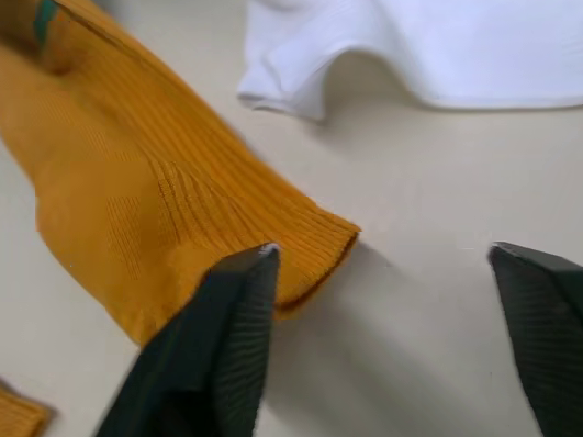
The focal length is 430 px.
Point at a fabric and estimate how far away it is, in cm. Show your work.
Location: (149, 189)
Opposite edges: (49, 248), (187, 88)
Size in the image = √((187 − 49)² + (248 − 88)²) = 211 px
Real size ≈ 7.2 cm
Depth = focal length × real size / size in the image = 430 × 7.2 / 211 = 14.7 cm
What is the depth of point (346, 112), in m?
0.17
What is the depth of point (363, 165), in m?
0.16
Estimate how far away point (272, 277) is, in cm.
9.6
